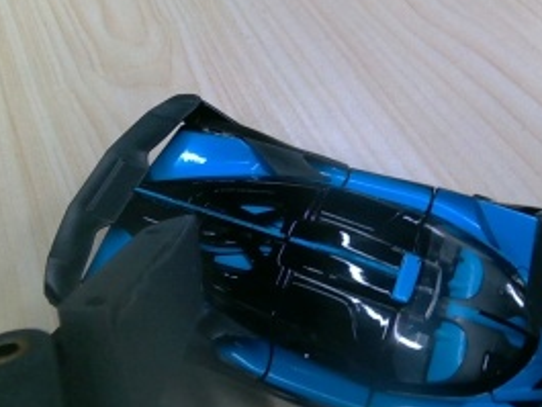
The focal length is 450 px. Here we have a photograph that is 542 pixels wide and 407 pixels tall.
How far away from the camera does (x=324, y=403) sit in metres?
0.099

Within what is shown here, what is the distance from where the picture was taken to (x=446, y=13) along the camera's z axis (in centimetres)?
18.1

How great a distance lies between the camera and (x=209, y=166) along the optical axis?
131 millimetres

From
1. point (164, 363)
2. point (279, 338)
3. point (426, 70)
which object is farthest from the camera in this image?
point (426, 70)

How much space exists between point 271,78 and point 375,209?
93 mm

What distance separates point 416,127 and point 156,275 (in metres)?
0.115

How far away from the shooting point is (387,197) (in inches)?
4.67

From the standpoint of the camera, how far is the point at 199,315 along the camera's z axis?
0.352 ft

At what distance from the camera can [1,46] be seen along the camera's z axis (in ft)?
0.730

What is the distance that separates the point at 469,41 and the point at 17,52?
0.199 meters

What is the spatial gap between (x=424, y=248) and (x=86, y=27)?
0.191 meters

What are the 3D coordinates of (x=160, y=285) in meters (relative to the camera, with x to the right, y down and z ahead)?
(-0.018, 0.014, 0.077)

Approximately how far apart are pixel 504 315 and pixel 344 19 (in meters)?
0.143

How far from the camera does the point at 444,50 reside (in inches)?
6.75

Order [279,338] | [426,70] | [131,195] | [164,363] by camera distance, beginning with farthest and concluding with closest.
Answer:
[426,70] → [131,195] → [279,338] → [164,363]

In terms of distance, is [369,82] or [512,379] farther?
[369,82]

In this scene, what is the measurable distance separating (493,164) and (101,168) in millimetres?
123

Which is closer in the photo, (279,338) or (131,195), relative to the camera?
(279,338)

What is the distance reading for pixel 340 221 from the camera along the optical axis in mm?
106

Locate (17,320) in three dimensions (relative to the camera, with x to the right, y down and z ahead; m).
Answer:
(-0.079, 0.037, 0.150)

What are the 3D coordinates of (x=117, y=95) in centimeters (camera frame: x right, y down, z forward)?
(-6.2, -4.4, 19.2)

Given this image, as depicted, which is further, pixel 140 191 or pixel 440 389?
pixel 140 191

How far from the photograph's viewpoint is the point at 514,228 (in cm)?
10.6
